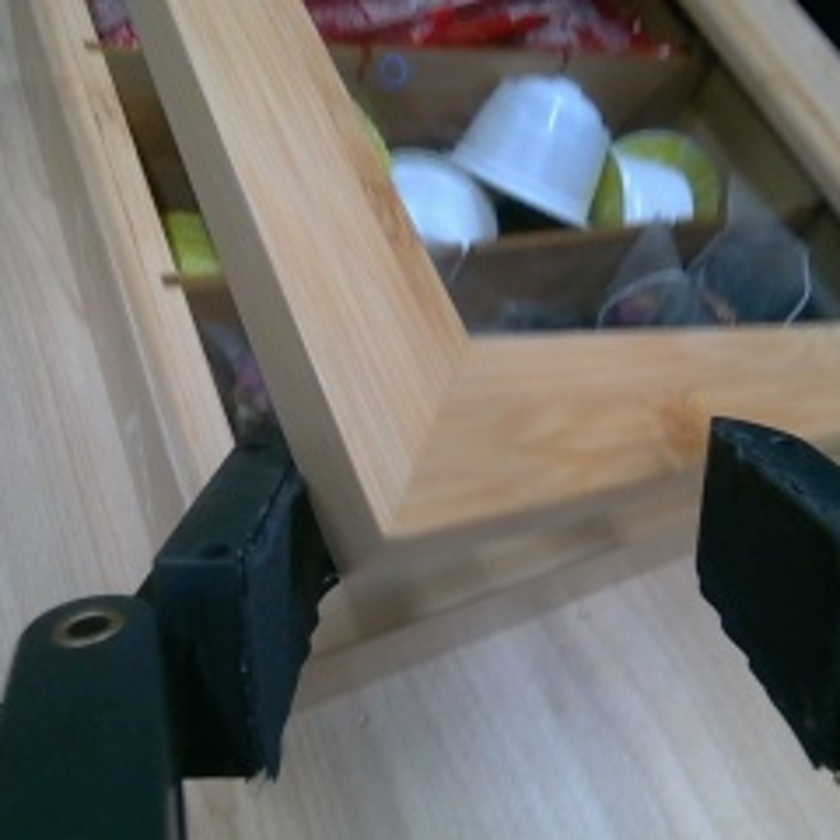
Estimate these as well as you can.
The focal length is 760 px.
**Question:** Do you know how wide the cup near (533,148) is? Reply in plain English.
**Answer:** Something like 4.0 centimetres.

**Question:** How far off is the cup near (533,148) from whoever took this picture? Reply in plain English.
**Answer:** 22.1 centimetres, roughly.

